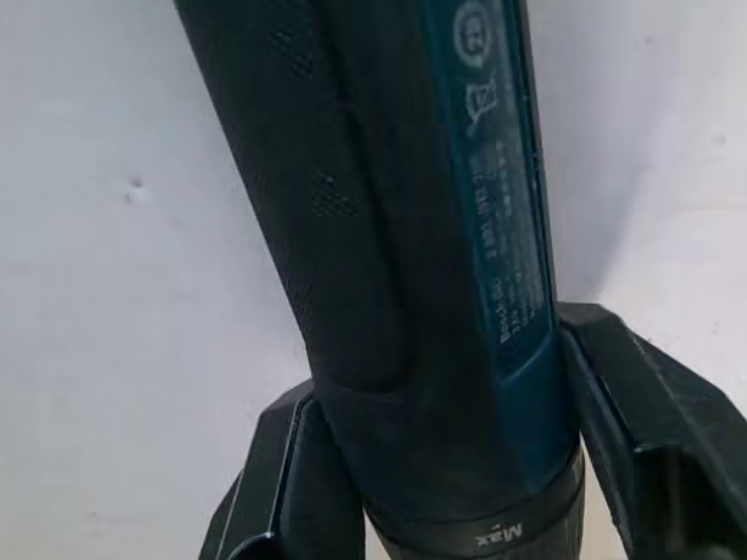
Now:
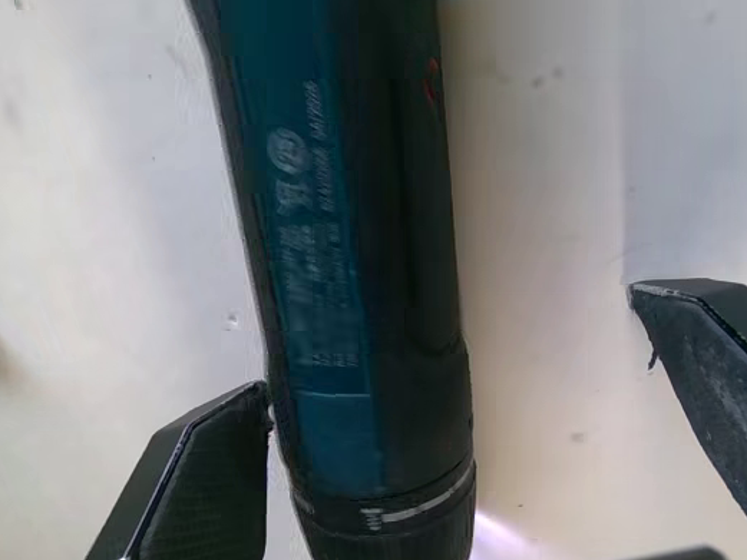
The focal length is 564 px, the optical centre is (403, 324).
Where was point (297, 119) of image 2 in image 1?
moved
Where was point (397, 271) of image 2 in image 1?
moved
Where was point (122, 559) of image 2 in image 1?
on the gripper
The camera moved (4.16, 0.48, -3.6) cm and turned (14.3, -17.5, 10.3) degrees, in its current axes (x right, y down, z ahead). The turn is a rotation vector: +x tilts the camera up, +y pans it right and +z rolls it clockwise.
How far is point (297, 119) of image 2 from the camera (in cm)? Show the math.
In image 1: it moved, so can't triangulate
Depth ≈ 7.2 cm
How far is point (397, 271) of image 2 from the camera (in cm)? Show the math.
In image 1: it moved, so can't triangulate
Depth ≈ 8.5 cm
